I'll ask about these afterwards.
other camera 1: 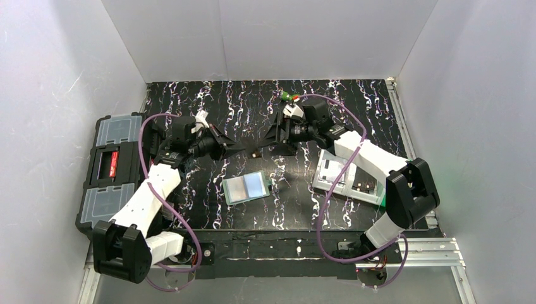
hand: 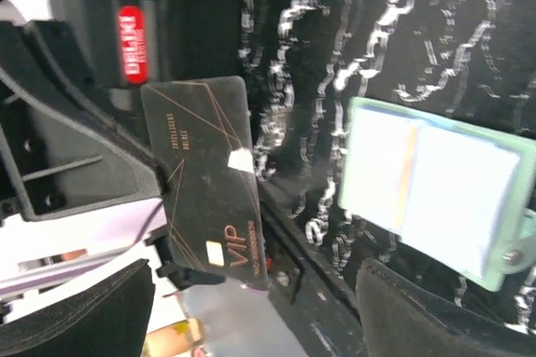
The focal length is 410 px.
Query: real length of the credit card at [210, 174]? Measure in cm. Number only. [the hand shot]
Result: 7.9
